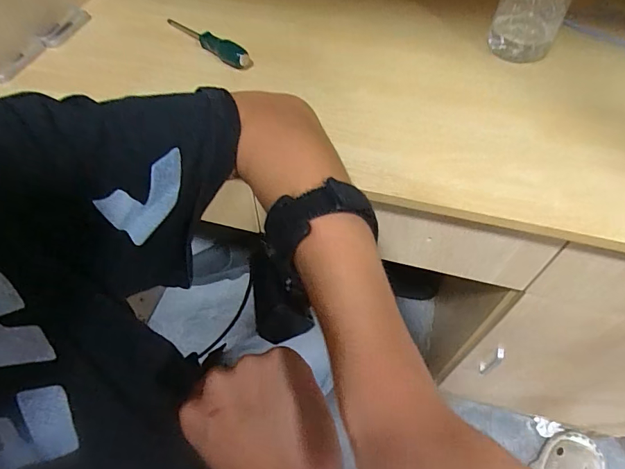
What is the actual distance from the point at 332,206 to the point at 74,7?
26.45 inches

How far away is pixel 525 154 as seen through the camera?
0.503m

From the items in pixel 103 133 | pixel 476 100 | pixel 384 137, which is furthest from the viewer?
pixel 476 100

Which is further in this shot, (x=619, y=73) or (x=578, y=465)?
(x=578, y=465)

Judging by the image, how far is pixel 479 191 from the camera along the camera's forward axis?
46.5 cm

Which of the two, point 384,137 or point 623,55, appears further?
point 623,55

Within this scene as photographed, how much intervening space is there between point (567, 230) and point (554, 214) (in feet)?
0.073

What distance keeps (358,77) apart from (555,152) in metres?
0.280

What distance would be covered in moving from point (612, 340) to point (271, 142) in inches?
24.12

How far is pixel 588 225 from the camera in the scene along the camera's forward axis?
441 millimetres

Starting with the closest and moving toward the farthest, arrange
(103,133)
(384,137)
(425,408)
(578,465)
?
(425,408)
(103,133)
(384,137)
(578,465)

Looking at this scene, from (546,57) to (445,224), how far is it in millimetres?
310

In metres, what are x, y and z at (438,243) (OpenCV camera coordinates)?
(0.166, 0.012, 0.546)

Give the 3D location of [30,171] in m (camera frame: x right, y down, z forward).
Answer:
(-0.184, -0.041, 0.271)

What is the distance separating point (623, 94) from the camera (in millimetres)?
563

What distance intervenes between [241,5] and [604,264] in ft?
2.204

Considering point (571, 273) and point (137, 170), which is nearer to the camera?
point (137, 170)

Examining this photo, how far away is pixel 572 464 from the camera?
0.892 m

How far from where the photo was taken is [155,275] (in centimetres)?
34.7

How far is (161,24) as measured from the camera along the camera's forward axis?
66.5 centimetres

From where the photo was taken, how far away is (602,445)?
98.4 centimetres

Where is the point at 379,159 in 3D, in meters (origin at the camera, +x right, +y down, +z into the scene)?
(0.078, -0.087, 0.482)

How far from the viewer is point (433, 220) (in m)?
0.509
